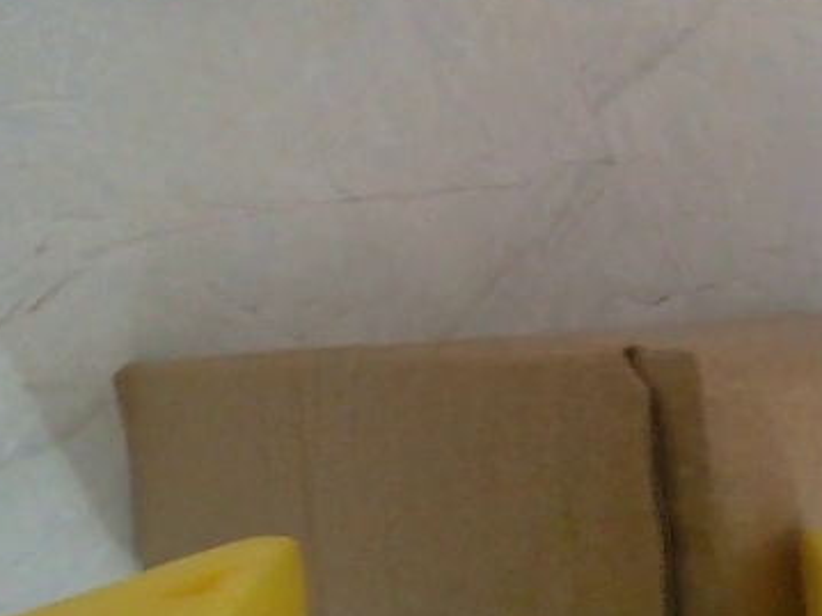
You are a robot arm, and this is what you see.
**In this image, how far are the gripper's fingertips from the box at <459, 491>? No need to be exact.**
15 millimeters.

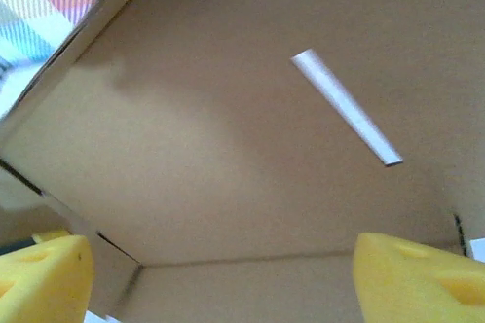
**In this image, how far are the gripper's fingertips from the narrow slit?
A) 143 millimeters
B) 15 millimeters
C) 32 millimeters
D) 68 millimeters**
D)

